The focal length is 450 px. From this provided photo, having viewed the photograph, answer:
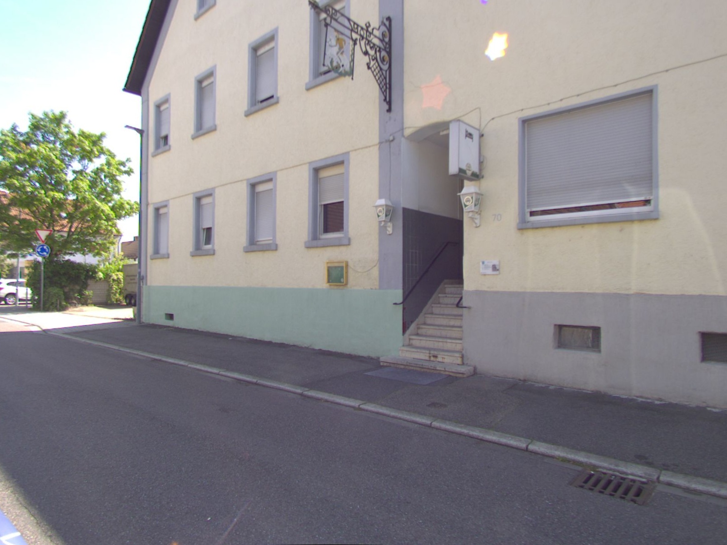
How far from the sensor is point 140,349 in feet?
32.3

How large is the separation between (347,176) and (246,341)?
4565 mm

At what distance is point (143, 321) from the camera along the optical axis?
14.8 metres

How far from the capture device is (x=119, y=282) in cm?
2571

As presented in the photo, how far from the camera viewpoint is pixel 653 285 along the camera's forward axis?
5.77 metres

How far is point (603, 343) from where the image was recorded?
619 centimetres

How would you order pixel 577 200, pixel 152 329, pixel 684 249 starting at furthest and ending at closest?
pixel 152 329 → pixel 577 200 → pixel 684 249

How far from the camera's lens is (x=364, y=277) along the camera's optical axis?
8.65m

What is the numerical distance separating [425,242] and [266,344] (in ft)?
14.1

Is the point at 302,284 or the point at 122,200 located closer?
the point at 302,284

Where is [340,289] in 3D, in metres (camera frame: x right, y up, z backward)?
(-0.47, -0.33, -8.98)

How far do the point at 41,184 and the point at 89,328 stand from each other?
1526 centimetres

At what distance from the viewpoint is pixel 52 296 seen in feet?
70.9

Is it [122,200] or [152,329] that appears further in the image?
[122,200]

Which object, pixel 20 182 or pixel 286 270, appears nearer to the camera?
pixel 286 270

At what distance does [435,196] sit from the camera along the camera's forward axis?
353 inches

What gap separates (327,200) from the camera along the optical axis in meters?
9.56

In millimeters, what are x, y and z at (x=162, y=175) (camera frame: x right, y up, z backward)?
(-6486, 3037, -14186)

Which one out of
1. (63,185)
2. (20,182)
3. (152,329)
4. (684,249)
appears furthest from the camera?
(63,185)

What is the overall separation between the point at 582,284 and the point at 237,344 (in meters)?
7.17

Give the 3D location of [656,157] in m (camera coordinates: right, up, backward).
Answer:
(3.65, 1.40, -5.93)

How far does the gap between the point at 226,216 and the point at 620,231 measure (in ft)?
29.6

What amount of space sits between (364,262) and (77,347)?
281 inches
